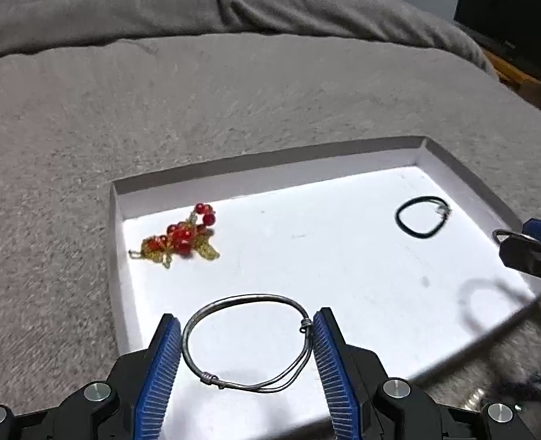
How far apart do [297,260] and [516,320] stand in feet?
0.54

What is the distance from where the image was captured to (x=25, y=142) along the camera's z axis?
12.39 inches

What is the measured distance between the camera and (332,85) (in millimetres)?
485

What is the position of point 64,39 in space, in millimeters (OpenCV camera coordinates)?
(-373, -338, 530)

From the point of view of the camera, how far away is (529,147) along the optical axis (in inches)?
17.63

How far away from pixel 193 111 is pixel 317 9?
0.47 m

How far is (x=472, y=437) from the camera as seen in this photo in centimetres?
6.3

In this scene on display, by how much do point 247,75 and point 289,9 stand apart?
0.30 m

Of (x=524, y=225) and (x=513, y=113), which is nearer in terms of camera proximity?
(x=524, y=225)

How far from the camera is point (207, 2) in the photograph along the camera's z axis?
60.1 cm

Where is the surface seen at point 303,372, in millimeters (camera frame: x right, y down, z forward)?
(19, 82, 184)

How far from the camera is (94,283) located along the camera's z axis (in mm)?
211

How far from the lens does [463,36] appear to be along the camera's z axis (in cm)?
80.2

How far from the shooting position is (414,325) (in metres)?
0.21

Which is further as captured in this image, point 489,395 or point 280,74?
point 280,74

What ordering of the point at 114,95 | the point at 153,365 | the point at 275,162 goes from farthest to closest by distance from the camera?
the point at 114,95 → the point at 275,162 → the point at 153,365

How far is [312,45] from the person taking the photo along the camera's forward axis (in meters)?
0.63

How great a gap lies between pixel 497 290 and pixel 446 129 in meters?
0.27

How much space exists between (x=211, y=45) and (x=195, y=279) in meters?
0.48

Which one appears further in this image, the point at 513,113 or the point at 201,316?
the point at 513,113

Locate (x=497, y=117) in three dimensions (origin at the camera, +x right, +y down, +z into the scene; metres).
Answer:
(0.389, -0.176, 0.514)

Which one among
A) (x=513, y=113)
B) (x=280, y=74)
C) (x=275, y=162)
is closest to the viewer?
(x=275, y=162)

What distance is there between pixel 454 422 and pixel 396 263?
0.19 meters
